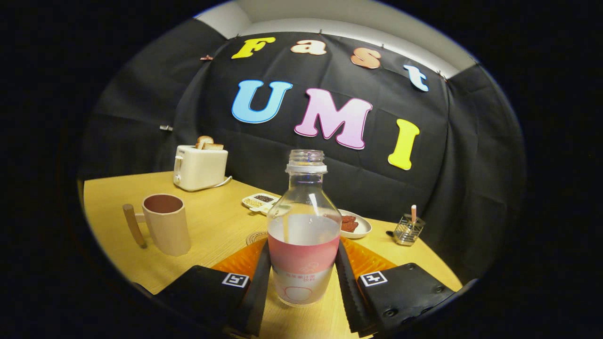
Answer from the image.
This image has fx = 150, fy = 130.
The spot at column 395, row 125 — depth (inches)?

25.9 in

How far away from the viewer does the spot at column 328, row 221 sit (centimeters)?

10.1 cm

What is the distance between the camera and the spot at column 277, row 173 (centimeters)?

72.2 cm

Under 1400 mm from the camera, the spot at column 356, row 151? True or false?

True

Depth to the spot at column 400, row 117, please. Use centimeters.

65.1 cm

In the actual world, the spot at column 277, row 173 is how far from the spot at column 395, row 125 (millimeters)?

663 mm

